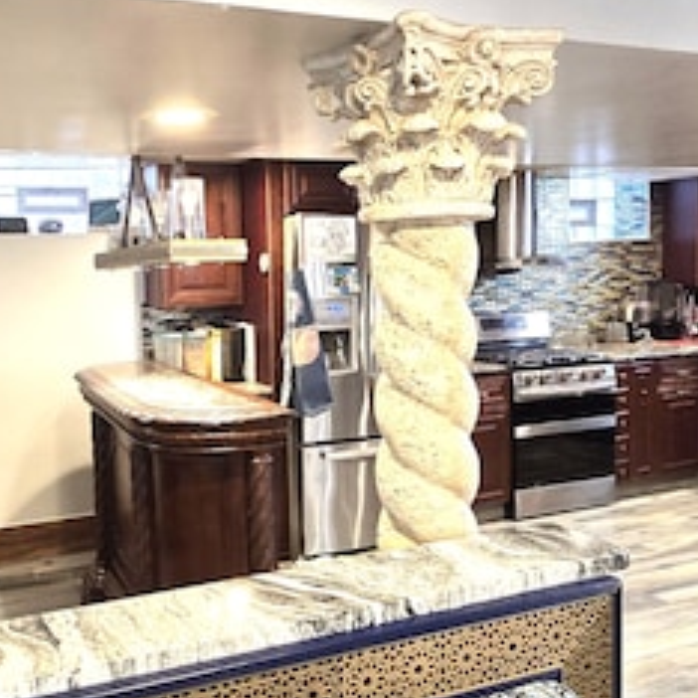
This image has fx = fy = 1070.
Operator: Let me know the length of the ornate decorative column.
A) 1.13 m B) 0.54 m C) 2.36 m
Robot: A
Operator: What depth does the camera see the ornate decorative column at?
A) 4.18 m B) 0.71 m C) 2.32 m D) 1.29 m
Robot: C
